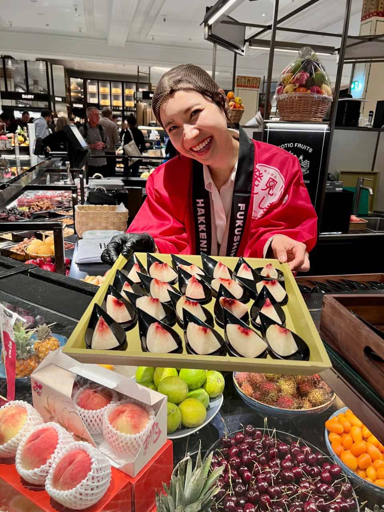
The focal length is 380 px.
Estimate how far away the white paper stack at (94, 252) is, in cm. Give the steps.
Edges: (77, 241), (109, 241)
Real size ≈ 22.1 cm
Size in the image = 109 - 77 = 32 px
Distance = focal length * real size / size in the image = 380 * 22.1 / 32 = 262.4 cm
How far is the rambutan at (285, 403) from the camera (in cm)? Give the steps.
Edges: (276, 404), (294, 404)
Real size ≈ 4.9 cm
Size in the image = 294 - 276 = 18 px
Distance = focal length * real size / size in the image = 380 * 4.9 / 18 = 103.4 cm
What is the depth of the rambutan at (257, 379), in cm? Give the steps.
Edges: (247, 379), (266, 378)
Real size ≈ 5.0 cm
Size in the image = sqrt((266 - 247)^2 + (379 - 378)^2) = 19 px
Distance = focal length * real size / size in the image = 380 * 5.0 / 19 = 100.0 cm
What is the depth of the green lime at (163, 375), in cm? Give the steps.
Edges: (153, 376), (177, 376)
Real size ≈ 6.6 cm
Size in the image = 177 - 153 = 24 px
Distance = focal length * real size / size in the image = 380 * 6.6 / 24 = 104.5 cm
